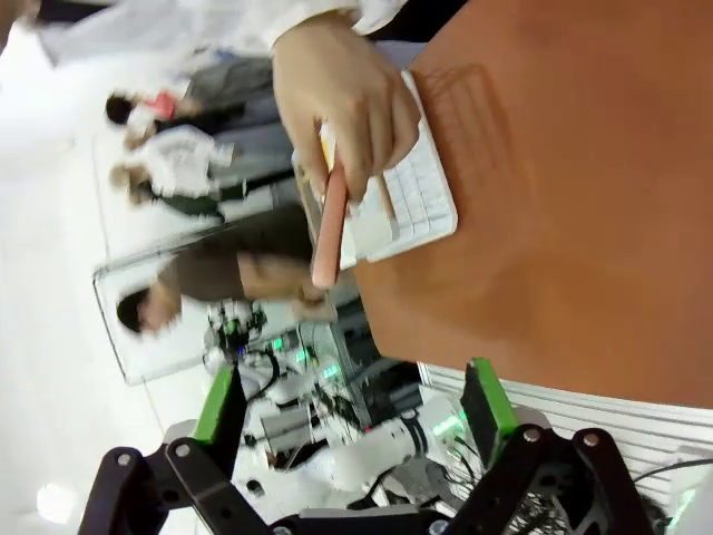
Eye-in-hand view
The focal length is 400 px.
What distance separates point <95, 149> from the camera? Give it in feet.
12.1 ft
Point <560, 164> closer than point <614, 76>?
no
Range to point <26, 175>? Give it in feet.
10.9 ft
Estimate how far from the lens point <93, 76> is. Give it in feet.
10.5 ft
